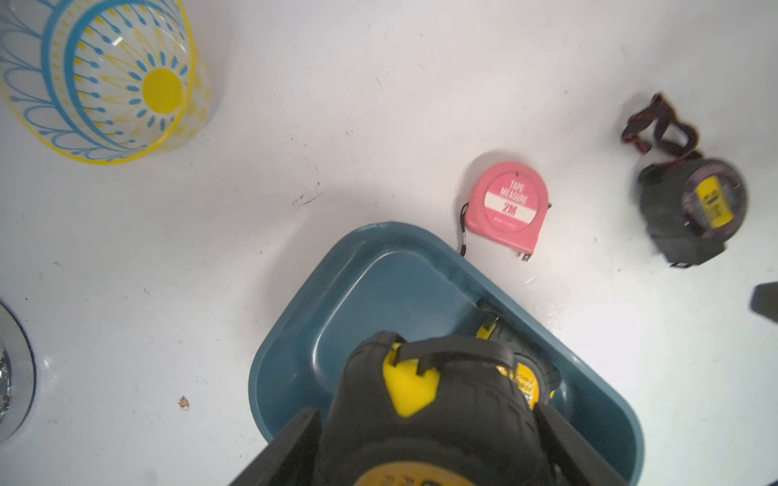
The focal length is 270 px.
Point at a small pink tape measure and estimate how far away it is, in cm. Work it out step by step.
Pixel: (503, 213)
Edges: (463, 206), (545, 213)
Size in the image = √((545 − 463)² + (213 − 206)²) = 82 px
Real size ≈ 6.4 cm
Distance from the camera = focal length × real size ÷ size in the image = 270 × 6.4 ÷ 82 = 21.1 cm
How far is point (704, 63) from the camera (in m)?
0.223
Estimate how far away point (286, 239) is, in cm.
23.8
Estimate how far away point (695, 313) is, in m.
0.236
